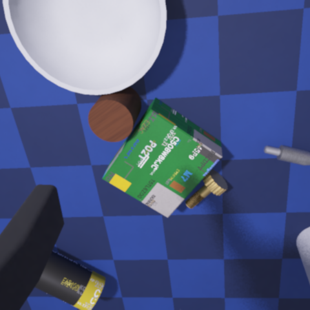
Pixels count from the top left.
Tell me the sideways offset of the plug relative to the end effector. (in cm) Use signs: + is right.
+6.7
How far ahead of the fingertips is the plug, measured along the gripper's pointing direction (cm)?
11.0
how far do I still have to push forward to be even with the box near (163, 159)
(in cm)
10.0
